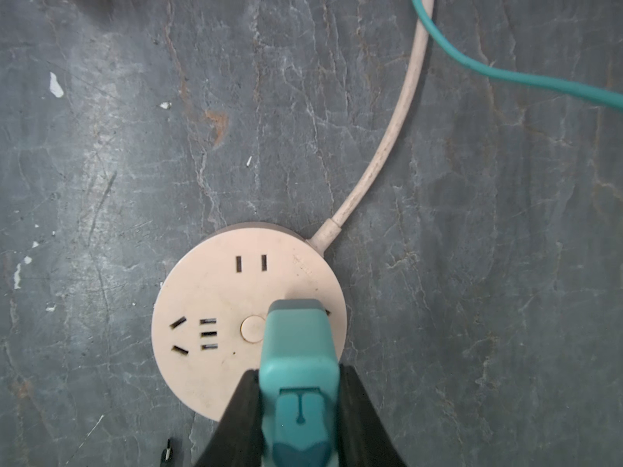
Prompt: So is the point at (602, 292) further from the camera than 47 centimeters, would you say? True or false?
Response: False.

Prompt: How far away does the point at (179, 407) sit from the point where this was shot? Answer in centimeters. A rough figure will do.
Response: 16 centimeters.

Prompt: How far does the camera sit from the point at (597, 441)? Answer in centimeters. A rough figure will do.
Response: 23 centimeters.

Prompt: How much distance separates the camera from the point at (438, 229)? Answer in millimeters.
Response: 181 millimeters.

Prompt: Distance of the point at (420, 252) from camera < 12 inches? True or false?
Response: True.

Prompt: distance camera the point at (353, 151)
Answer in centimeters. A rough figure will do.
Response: 16 centimeters.

